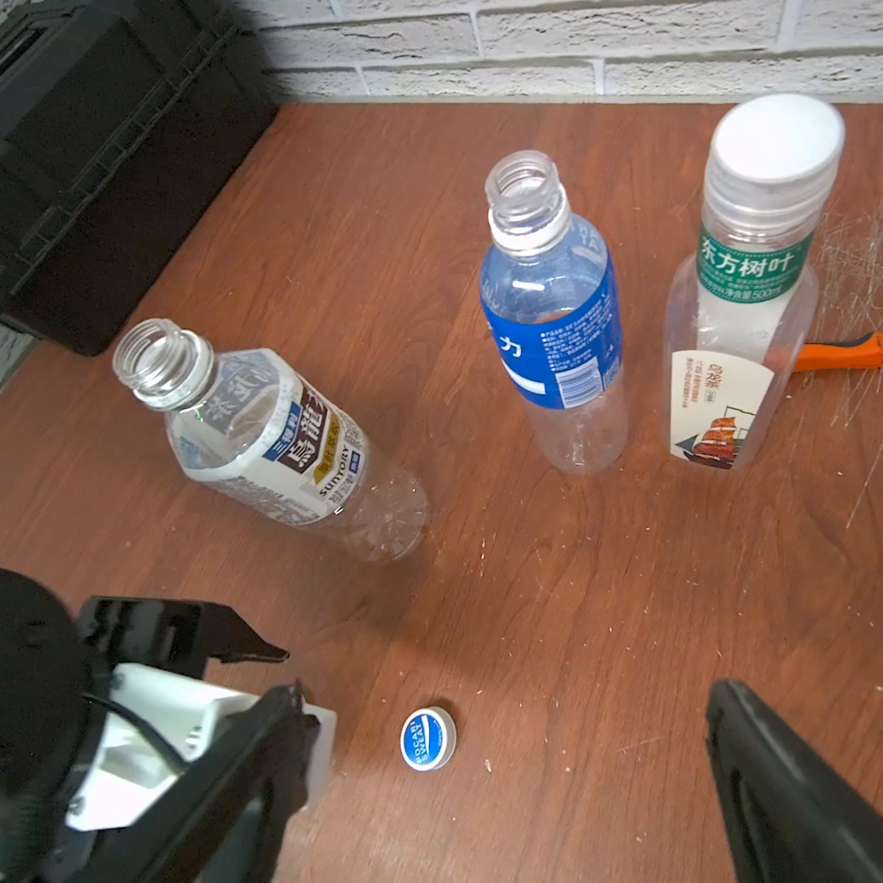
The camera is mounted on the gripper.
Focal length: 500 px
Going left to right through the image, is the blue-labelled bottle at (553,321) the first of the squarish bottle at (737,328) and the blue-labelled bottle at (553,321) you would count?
yes
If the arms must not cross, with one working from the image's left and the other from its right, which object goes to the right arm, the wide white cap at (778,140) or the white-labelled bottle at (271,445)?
the wide white cap
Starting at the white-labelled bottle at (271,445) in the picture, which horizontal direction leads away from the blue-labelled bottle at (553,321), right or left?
left
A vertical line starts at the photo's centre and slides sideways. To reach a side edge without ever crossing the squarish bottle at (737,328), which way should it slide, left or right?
left
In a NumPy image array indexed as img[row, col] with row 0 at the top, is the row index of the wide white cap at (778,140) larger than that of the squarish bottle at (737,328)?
no
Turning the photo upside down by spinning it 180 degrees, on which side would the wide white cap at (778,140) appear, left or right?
left
